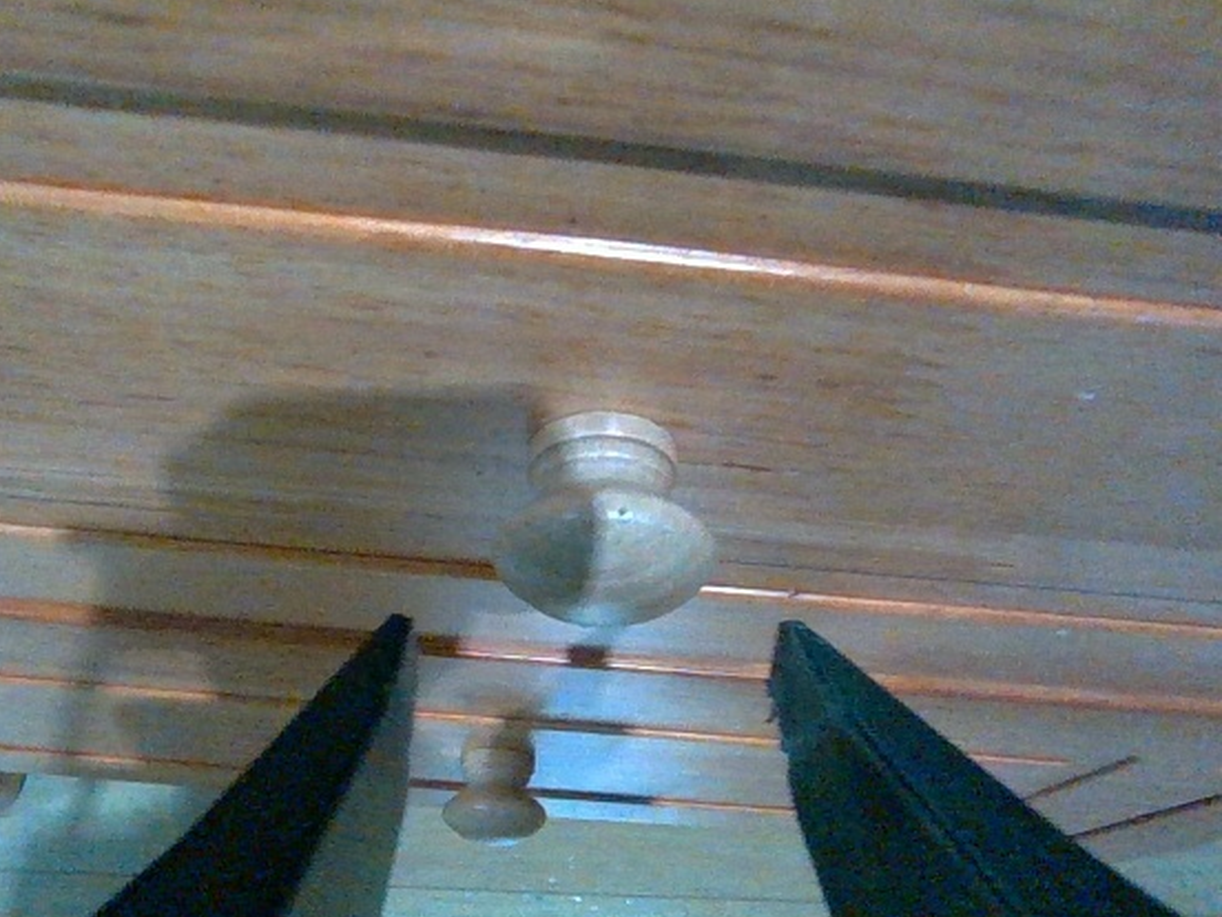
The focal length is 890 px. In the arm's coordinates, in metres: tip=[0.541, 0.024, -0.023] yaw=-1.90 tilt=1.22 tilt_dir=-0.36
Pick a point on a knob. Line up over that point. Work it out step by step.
Knob: at (603, 528)
Going straight down, the gripper lands at: (590, 652)
Error right in the image ≈ -0.003 m
Error up in the image ≈ 0.004 m
Image right, in the arm's axes = (cos(yaw), sin(yaw)) = (cos(-1.90), sin(-1.90)) = (-0.323, -0.946)
Image up, in the arm's axes = (-sin(yaw), cos(yaw)) = (0.946, -0.323)
Move = error right × image right + error up × image up = -0.003 × (-0.323, -0.946) + 0.004 × (0.946, -0.323) = (0.005, 0.002) m
New position = tip + move = (0.541, 0.024) + (0.005, 0.002) = (0.546, 0.026) m
Distance to move = √(0.005² + 0.002²) = 0.005 m
Lined up already (within 0.02 m)? 0.005 < 0.02, so yes
